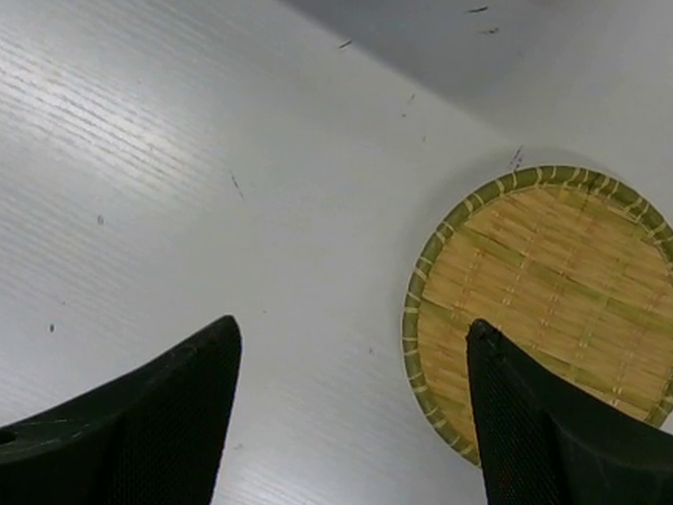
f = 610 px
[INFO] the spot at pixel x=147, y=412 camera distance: 9.3 centimetres
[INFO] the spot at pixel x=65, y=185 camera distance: 31.9 centimetres
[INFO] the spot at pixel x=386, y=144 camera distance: 33.8 centimetres
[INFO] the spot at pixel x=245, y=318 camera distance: 33.1 centimetres
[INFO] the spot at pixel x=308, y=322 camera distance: 33.5 centimetres
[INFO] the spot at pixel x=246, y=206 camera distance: 33.0 centimetres
